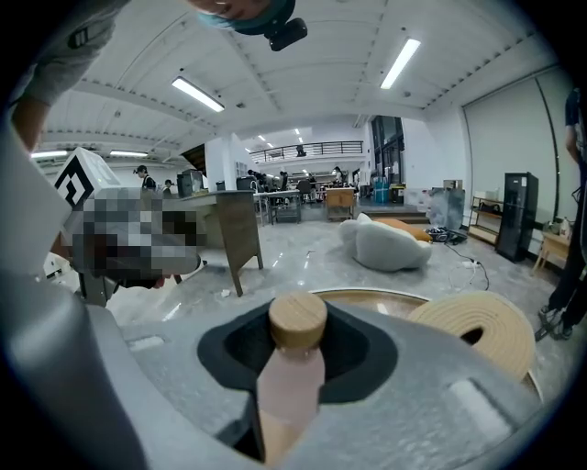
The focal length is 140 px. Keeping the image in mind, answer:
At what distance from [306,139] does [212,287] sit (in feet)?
28.69

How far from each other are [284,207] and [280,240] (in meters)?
1.92

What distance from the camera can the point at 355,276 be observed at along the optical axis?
3.546 feet

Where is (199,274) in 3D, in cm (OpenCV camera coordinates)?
(-104.3, 50.7, 128.0)

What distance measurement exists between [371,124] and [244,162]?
26.008 feet

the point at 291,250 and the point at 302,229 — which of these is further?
the point at 302,229

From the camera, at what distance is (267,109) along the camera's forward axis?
9.299ft

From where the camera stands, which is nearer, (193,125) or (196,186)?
(193,125)

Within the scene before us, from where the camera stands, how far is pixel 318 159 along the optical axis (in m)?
8.02

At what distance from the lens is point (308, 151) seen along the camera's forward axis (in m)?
8.01

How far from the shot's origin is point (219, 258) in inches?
46.85

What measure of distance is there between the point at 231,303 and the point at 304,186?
4129 millimetres

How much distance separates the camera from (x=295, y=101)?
8.705 feet

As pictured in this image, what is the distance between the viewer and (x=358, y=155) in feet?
25.34

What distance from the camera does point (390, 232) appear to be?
884 mm

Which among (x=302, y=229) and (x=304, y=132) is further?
(x=304, y=132)

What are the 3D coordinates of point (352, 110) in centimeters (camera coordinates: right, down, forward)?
(149.8, -307.9, 278.6)
